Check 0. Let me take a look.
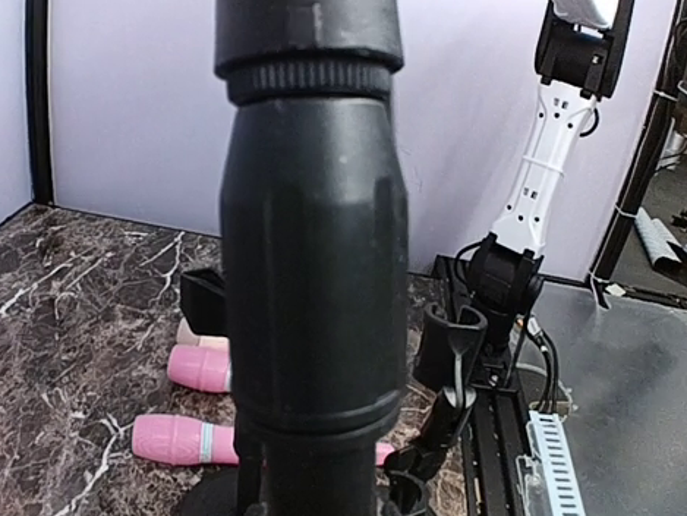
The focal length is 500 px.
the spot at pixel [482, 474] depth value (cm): 45
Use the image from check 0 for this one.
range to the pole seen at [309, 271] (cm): 6
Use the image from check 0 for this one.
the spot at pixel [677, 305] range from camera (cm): 83
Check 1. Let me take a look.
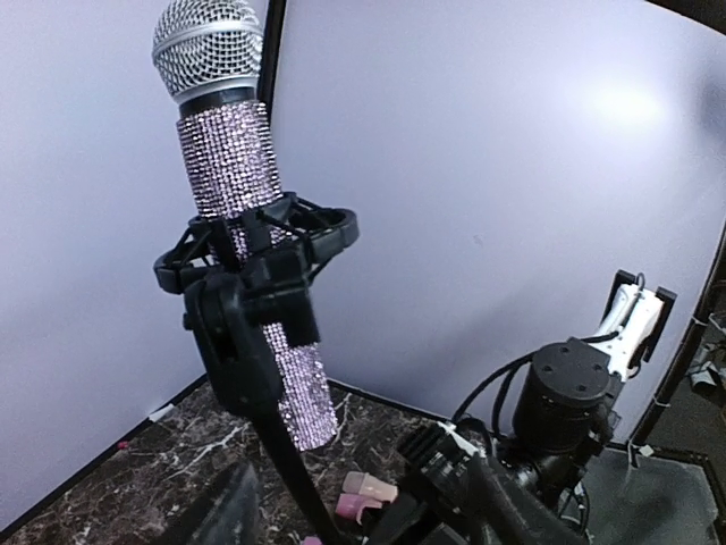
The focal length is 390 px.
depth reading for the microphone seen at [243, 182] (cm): 15
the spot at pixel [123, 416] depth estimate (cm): 62
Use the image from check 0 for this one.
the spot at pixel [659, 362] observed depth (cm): 66
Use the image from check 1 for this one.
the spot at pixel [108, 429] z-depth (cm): 58
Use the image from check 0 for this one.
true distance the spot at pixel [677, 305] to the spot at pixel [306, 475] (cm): 101
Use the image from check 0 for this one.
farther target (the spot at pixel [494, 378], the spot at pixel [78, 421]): spot at pixel [494, 378]
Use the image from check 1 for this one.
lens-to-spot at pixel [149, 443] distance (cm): 61
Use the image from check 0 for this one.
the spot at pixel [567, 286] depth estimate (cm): 82
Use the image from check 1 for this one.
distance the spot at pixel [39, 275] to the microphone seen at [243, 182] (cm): 48
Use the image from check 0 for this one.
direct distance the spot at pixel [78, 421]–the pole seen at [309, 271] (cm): 47
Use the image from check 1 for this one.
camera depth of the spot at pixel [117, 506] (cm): 47
